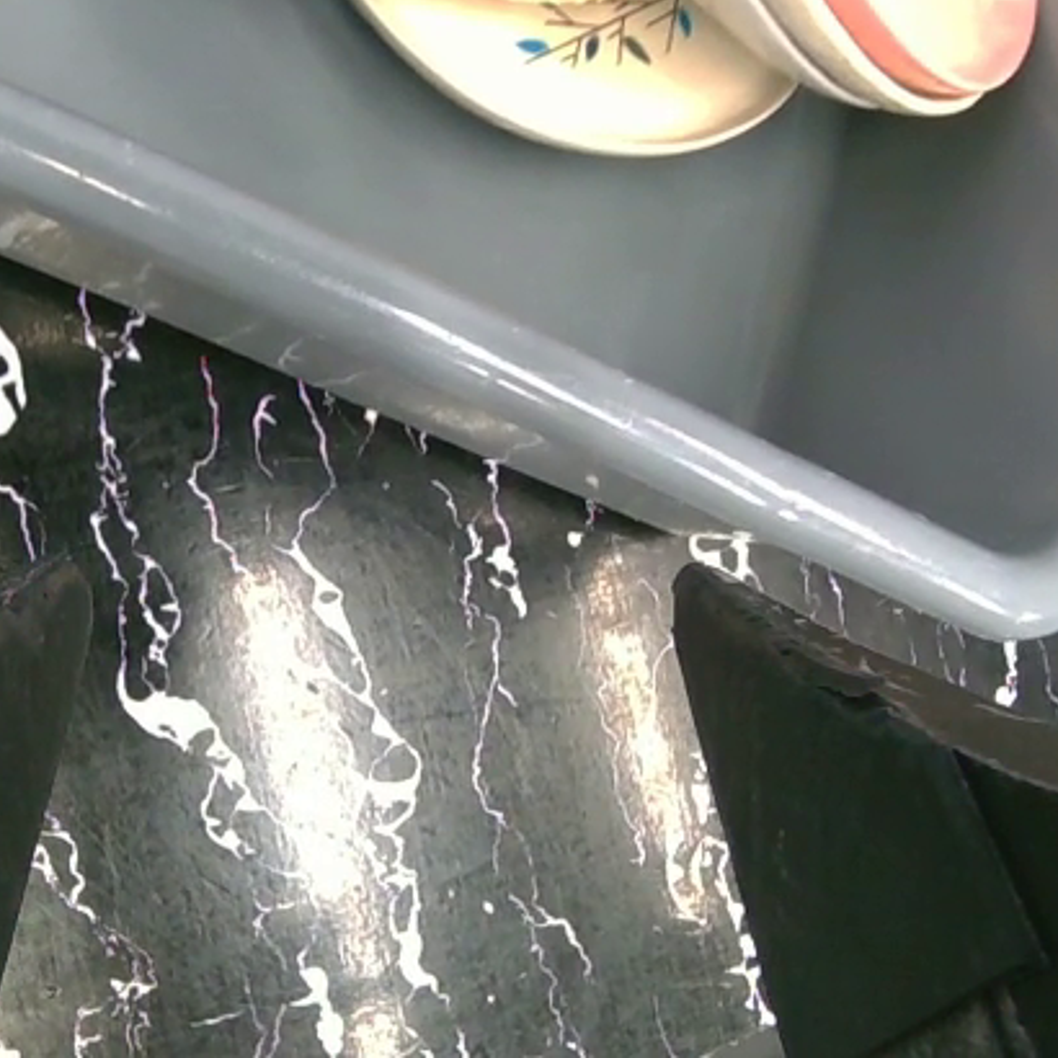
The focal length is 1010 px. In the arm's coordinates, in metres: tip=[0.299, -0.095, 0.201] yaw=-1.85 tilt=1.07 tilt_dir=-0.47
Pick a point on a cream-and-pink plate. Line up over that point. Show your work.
Cream-and-pink plate: at (633, 76)
Spot straight below the gripper: (196, 601)
Gap right in the picture ≈ 0.138 m
Gap up in the picture ≈ 0.186 m
Picture right, in the arm's axes = (cos(yaw), sin(yaw)) = (cos(-1.85), sin(-1.85)) = (-0.276, -0.961)
Picture up, in the arm's axes = (-sin(yaw), cos(yaw)) = (0.961, -0.276)
Move = gap right × picture right + gap up × picture up = 0.138 × (-0.276, -0.961) + 0.186 × (0.961, -0.276) = (0.141, -0.184) m
Target = tip + move = (0.299, -0.095) + (0.141, -0.184) = (0.440, -0.279) m
Distance to move = √(0.141² + (-0.184)²) = 0.232 m
Lined up to begin with (within 0.02 m)? 0.232 ≥ 0.02, so no
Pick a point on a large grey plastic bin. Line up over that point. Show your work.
Large grey plastic bin: at (878, 341)
Spot straight below the gripper: (196, 601)
Gap right in the picture ≈ 0.231 m
Gap up in the picture ≈ 0.095 m
Picture right, in the arm's axes = (cos(yaw), sin(yaw)) = (cos(-1.85), sin(-1.85)) = (-0.276, -0.961)
Picture up, in the arm's axes = (-sin(yaw), cos(yaw)) = (0.961, -0.276)
Move = gap right × picture right + gap up × picture up = 0.231 × (-0.276, -0.961) + 0.095 × (0.961, -0.276) = (0.028, -0.248) m
Target = tip + move = (0.299, -0.095) + (0.028, -0.248) = (0.327, -0.343) m
Distance to move = √(0.028² + (-0.248)²) = 0.250 m
Lined up to begin with (within 0.02 m)? 0.250 ≥ 0.02, so no
